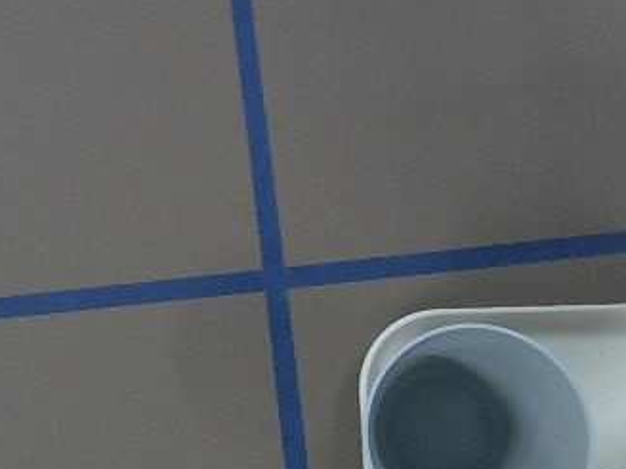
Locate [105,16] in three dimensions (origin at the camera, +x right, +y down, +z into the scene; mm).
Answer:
(-95, -100, 403)

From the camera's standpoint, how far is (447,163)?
0.397 metres

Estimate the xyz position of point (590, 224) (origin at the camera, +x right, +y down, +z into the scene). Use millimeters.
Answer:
(121, -5, 395)

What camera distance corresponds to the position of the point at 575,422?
1.024 feet

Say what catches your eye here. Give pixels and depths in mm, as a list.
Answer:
- grey cup [478, 437]: 374 mm

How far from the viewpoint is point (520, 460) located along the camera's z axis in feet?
1.140

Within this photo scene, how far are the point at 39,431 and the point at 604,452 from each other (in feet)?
0.780

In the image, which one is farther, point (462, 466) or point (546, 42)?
point (546, 42)

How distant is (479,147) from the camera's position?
1.309 feet

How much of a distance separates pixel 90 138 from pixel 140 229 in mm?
48

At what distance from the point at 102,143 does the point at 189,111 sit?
1.65 inches

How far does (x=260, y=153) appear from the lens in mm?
395

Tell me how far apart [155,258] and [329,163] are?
8.8 centimetres

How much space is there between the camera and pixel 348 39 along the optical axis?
405mm

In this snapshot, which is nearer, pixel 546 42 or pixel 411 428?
pixel 411 428

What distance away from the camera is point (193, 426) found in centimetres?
37.5

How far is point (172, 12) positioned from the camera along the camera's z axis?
0.405 metres
